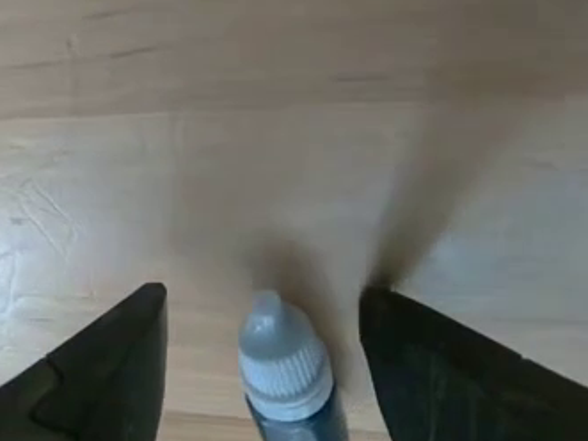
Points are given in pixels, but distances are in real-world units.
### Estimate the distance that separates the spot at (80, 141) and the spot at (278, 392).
58 mm.

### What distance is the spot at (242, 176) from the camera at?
88 mm.

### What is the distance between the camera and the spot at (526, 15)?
68 mm.

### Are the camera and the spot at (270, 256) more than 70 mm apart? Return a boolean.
True

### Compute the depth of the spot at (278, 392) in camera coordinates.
109 mm.

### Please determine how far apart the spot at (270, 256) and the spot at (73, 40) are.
47 mm.

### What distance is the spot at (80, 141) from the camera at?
87 mm.

